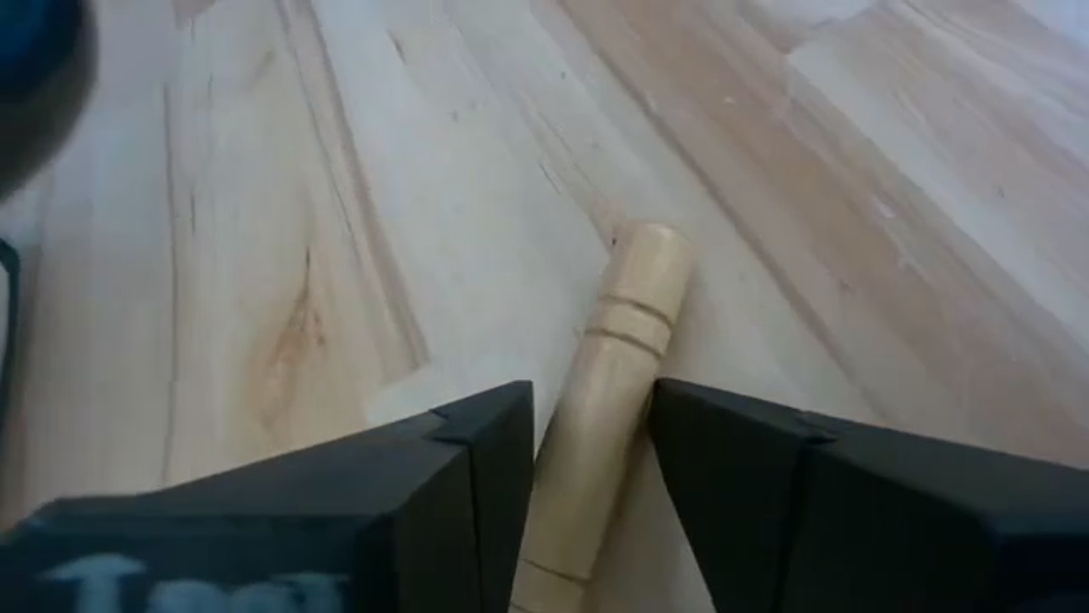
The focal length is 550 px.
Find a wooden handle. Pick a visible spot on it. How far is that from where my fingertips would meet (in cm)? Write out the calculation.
Where the fingertips would meet: at (599, 408), depth ≈ 11.0 cm
Wooden handle: at (625, 339), depth ≈ 9.2 cm
Ahead = object depth − fingertip depth = 9.2 − 11.0 = -1.8 cm
Right of the fingertips ≈ 0.3 cm
Down from the fingertips ≈ -1.4 cm
Total distance = √(ahead² + right² + down²) = √((-1.8)² + 0.3² + (-1.4)²) = 2.3 cm
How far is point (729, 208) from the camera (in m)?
0.102
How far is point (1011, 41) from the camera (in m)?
0.098
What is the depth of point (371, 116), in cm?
13.8
